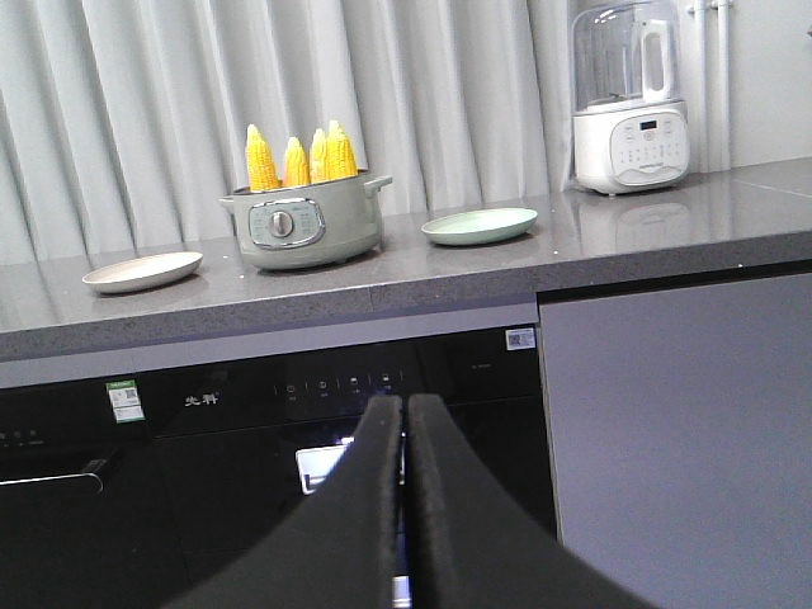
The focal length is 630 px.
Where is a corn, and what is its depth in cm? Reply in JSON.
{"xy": [263, 178], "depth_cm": 108.1}
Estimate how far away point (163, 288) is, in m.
1.041
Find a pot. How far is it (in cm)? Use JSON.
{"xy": [297, 227], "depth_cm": 96.6}
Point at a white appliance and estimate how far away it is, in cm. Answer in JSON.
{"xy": [629, 127], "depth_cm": 120.7}
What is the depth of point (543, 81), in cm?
139.1
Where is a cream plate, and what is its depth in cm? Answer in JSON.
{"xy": [108, 282], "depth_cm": 103.1}
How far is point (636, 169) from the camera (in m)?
1.229
